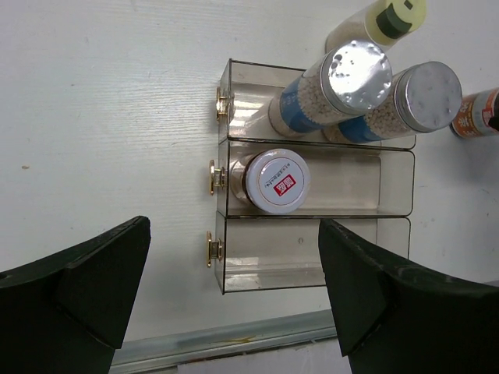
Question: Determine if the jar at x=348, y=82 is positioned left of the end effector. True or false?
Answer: false

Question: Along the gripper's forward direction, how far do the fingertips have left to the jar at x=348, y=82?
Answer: 13.3 cm

